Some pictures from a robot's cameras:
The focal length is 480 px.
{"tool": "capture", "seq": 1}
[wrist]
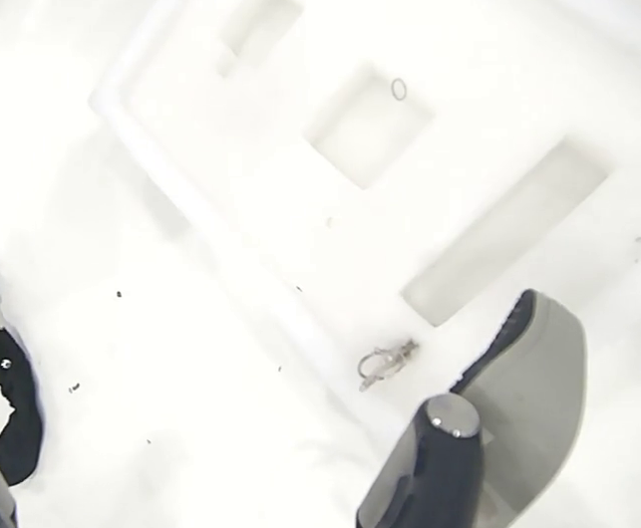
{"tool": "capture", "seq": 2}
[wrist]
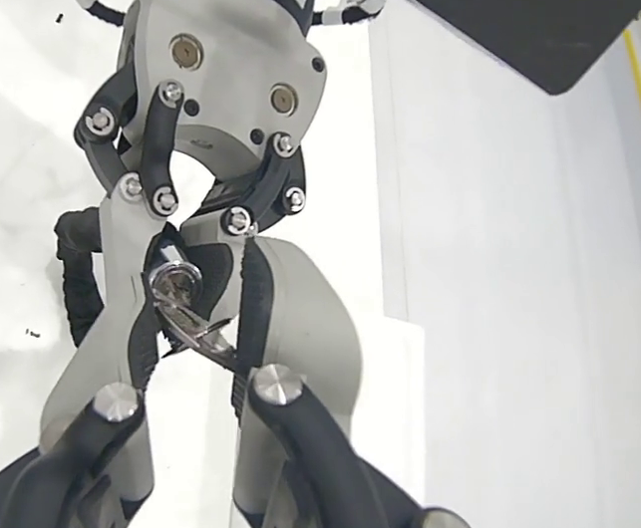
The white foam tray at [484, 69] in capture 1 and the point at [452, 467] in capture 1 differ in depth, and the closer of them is the point at [452, 467] in capture 1.
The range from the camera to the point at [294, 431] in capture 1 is 28.0 centimetres.
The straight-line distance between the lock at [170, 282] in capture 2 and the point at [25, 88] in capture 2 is 36.1 centimetres.
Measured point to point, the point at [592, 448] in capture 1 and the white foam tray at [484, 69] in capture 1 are 18.2 centimetres apart.
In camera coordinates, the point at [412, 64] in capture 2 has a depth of 177.8 centimetres.
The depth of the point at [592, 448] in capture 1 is 23.8 centimetres.
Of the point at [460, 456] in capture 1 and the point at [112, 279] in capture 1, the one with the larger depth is the point at [112, 279] in capture 1.
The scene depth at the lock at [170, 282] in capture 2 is 15.5 centimetres.
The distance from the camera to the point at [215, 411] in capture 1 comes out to 29.6 centimetres.
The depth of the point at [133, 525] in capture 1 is 30.7 centimetres.
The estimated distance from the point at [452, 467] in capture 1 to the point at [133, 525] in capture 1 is 31.3 centimetres.
